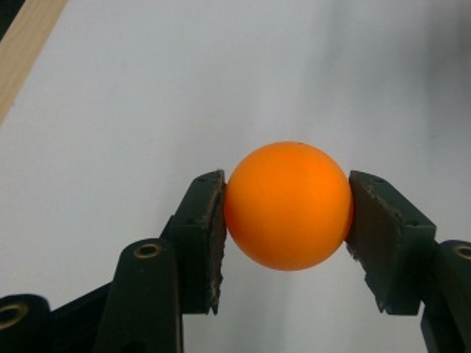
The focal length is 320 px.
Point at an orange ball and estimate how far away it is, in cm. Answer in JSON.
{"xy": [287, 196], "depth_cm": 7.5}
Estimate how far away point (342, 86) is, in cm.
26.0
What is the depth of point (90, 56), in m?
0.323
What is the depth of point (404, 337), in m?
0.187
